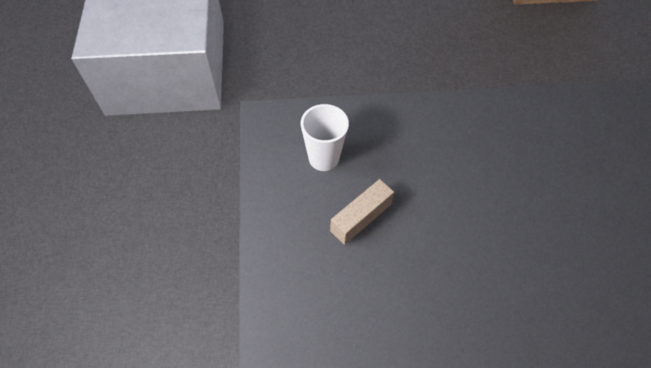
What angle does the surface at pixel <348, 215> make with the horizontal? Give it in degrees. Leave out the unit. 0
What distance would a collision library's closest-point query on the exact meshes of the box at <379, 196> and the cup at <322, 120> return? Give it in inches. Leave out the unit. 3.0
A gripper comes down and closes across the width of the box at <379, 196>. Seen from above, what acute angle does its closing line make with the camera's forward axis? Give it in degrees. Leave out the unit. 43
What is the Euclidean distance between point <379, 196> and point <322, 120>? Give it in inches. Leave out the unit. 6.0
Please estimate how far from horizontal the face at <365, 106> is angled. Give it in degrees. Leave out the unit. 0
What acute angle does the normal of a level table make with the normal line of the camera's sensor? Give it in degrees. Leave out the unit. 30
